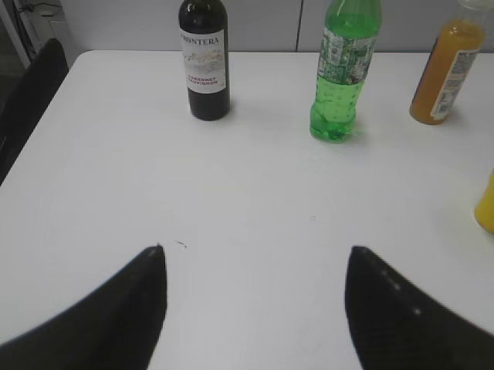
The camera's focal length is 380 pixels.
Operator: How do I get my jaws over to the green bottle? Need all three directions. In mm, please. Count right and down and forward as positive.
Robot: [+99, -23, +357]
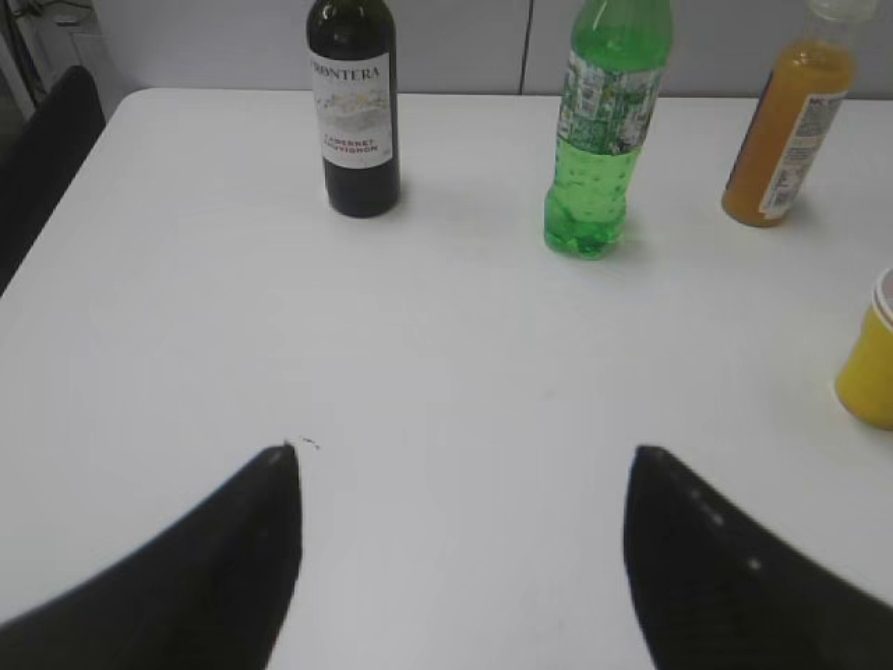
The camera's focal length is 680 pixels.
Operator: How do I get my jaws over to the green bottle? Need all three directions. In mm, please. Use signs: + is right and down and forward.
Robot: [+95, -28, +353]
